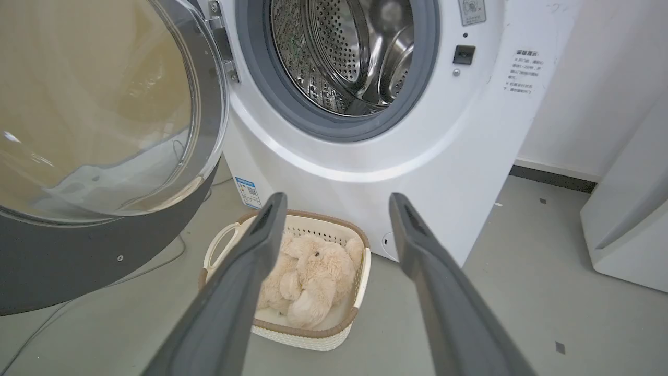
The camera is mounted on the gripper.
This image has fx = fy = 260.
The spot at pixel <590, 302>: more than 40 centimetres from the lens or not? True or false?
True.
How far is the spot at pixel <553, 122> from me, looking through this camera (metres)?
Roughly 0.715 metres.
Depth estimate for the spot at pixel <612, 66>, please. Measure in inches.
Roughly 23.0 inches.
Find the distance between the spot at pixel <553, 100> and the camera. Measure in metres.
Roughly 0.683 metres.
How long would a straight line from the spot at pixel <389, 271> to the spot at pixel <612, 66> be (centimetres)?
Roughly 73.4 centimetres.
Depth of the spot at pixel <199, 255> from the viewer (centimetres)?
Roughly 70.0 centimetres.
